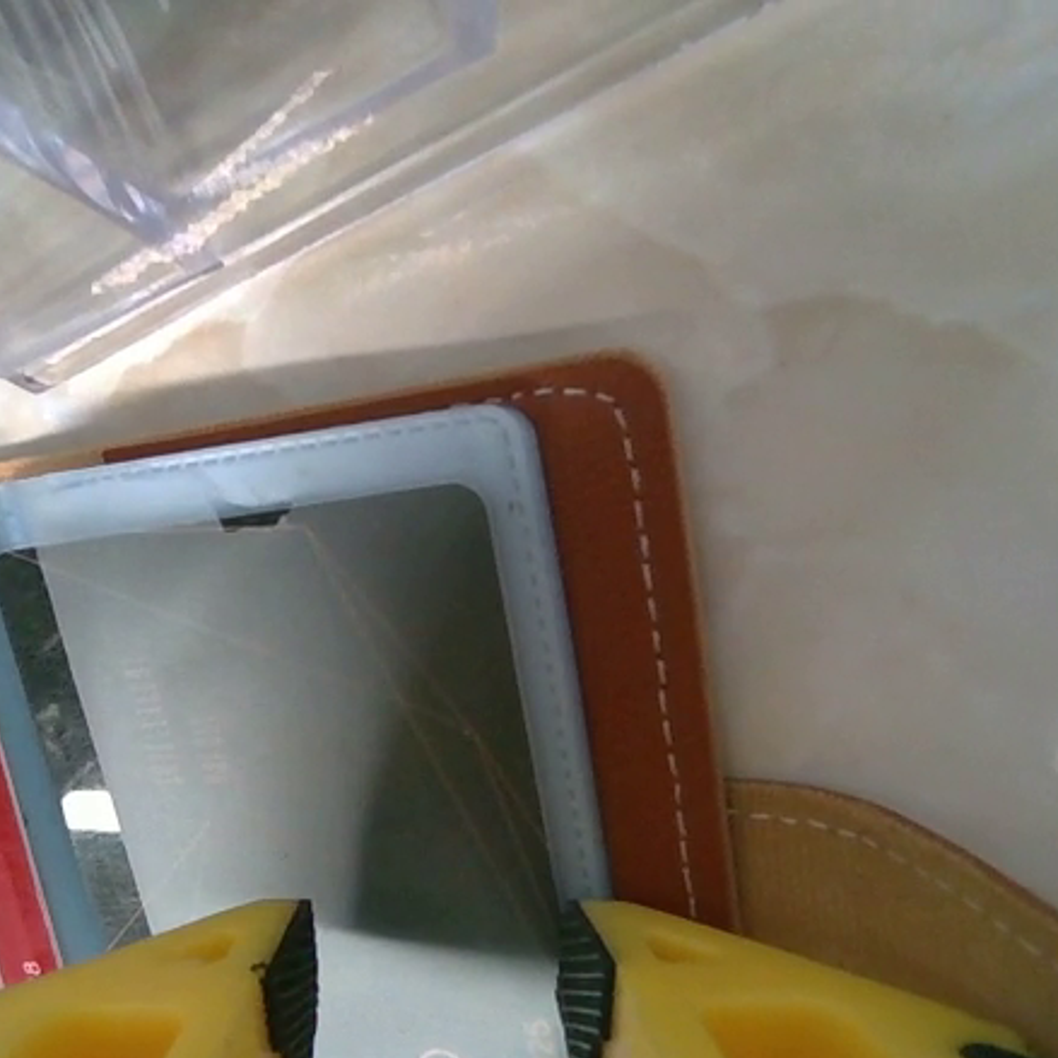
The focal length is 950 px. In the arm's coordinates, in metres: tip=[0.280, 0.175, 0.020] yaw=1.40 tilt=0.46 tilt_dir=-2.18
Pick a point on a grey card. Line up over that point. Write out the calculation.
Grey card: pixel (319, 724)
Spot straight below the gripper: (475, 905)
Offset right in the image ≈ -0.017 m
Offset up in the image ≈ 0.018 m
Image right, in the arm's axes = (cos(yaw), sin(yaw)) = (cos(1.40), sin(1.40)) = (0.170, 0.985)
Image up, in the arm's axes = (-sin(yaw), cos(yaw)) = (-0.985, 0.170)
Move = offset right × image right + offset up × image up = -0.017 × (0.170, 0.985) + 0.018 × (-0.985, 0.170) = (-0.021, -0.014) m
Target = tip + move = (0.280, 0.175) + (-0.021, -0.014) = (0.259, 0.161) m
Length of the move = √((-0.021)² + (-0.014)²) = 0.025 m
Lined up already (within 0.02 m)? 0.025 ≥ 0.02, so no
